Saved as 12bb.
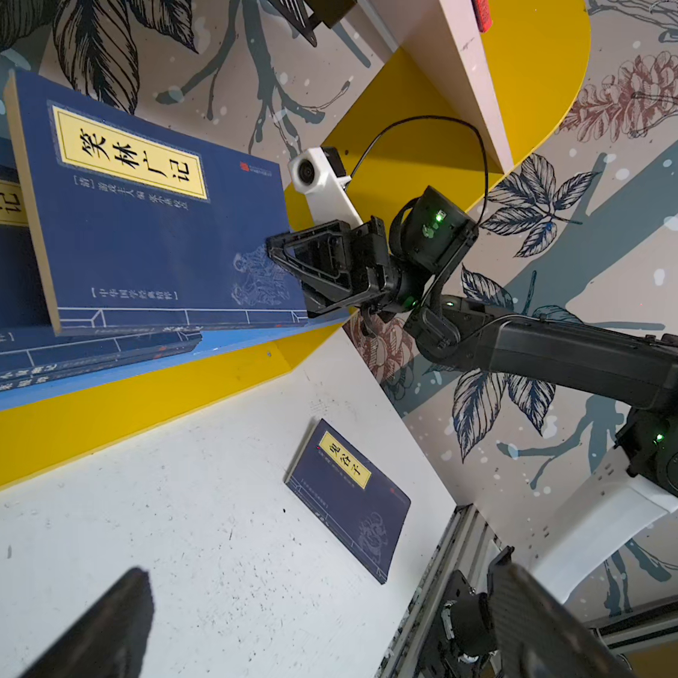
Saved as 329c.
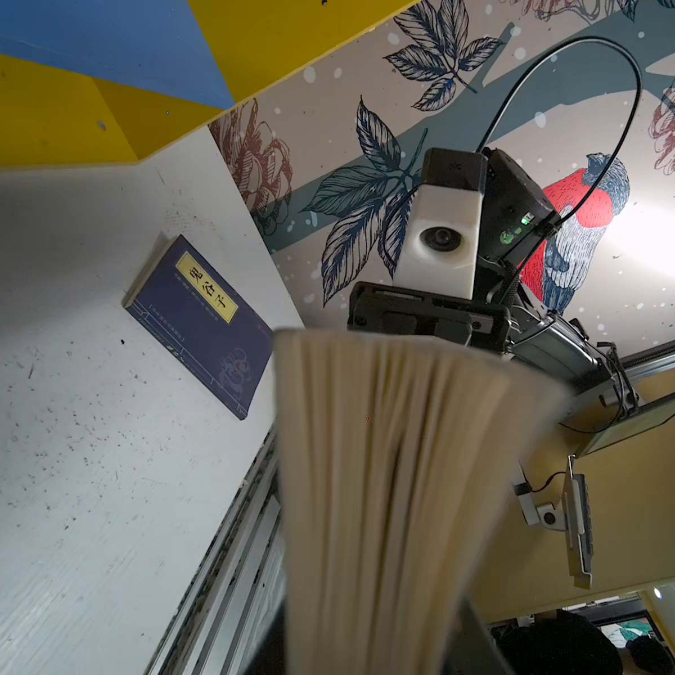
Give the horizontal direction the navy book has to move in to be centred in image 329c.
Right

